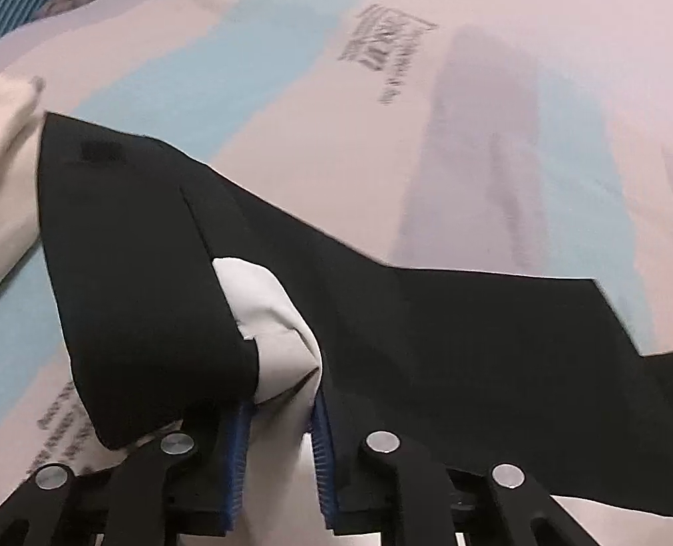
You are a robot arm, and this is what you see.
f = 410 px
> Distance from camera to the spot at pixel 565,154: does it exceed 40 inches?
Nope.
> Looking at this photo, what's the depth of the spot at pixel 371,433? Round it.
3 inches.
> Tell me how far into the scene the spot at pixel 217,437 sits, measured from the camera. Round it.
3 inches.
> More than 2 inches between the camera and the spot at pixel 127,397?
Yep.
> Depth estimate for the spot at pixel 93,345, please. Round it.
3 inches.
